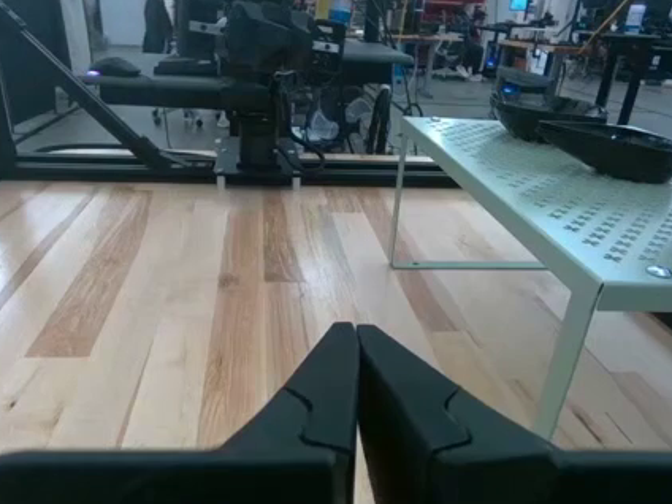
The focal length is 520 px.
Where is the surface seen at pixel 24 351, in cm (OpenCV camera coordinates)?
(-23.2, 7.4, 36.7)

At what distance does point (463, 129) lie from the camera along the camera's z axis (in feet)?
1.471

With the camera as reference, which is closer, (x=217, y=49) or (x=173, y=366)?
(x=173, y=366)

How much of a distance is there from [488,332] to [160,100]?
1.676ft

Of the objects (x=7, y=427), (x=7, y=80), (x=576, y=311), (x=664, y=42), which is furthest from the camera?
(x=664, y=42)

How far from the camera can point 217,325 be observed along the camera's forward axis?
41.7cm

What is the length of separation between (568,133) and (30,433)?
39.2 cm

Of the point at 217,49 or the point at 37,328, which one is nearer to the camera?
the point at 37,328

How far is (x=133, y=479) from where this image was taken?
0.034m

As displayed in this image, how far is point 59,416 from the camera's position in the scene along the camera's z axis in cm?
31.2

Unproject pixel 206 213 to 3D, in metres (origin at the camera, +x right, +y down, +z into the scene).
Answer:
(-0.163, -0.048, 0.638)

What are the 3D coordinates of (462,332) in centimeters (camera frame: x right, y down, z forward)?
(10.5, 6.7, 43.6)

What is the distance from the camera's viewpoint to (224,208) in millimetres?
659

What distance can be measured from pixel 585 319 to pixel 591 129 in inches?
8.93

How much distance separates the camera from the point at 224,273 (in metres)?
0.498

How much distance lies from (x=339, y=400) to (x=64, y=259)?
0.509 meters

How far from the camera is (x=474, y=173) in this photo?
326 mm

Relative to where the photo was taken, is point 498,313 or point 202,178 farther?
point 202,178

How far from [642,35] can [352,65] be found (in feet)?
9.798

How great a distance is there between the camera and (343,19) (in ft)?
1.905

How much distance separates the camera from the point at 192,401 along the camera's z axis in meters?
0.334

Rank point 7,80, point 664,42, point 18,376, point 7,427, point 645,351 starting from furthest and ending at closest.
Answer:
1. point 664,42
2. point 7,80
3. point 645,351
4. point 18,376
5. point 7,427

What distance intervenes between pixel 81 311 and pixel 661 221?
413 mm
